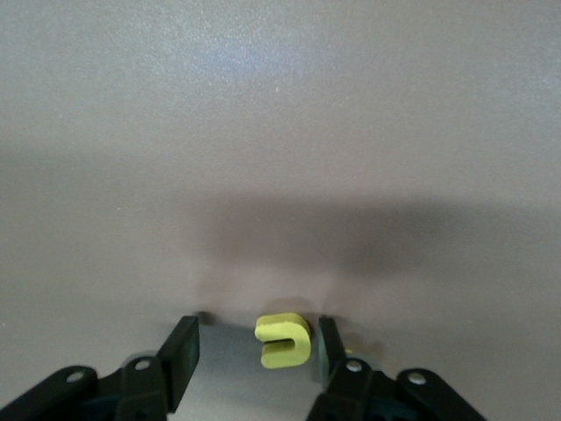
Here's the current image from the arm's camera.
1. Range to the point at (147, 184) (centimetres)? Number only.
14.8
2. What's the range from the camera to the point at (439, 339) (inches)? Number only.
6.1
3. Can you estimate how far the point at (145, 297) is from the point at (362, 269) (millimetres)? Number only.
102
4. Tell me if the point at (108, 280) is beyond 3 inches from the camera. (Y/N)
Y
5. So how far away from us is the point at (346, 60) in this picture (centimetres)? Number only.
13.3
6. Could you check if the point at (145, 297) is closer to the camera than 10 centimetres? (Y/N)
N
